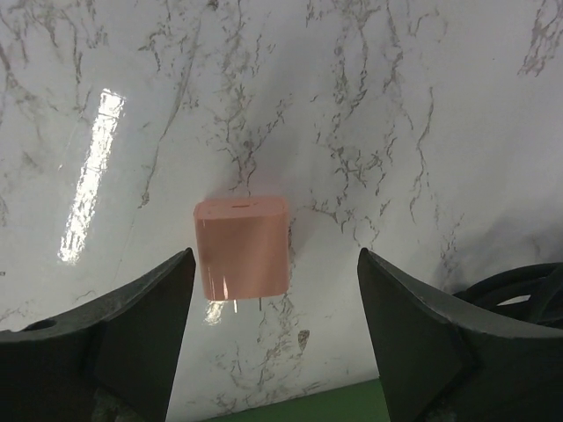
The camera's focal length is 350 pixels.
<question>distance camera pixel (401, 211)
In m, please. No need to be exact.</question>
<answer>0.19 m</answer>
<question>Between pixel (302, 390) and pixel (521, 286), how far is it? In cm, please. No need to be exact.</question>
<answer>14 cm</answer>
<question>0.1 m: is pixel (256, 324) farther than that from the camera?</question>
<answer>yes</answer>
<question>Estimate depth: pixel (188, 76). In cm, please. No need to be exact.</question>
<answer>15 cm</answer>
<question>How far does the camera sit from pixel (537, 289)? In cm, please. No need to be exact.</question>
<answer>18 cm</answer>
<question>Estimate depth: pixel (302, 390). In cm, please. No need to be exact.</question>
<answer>22 cm</answer>
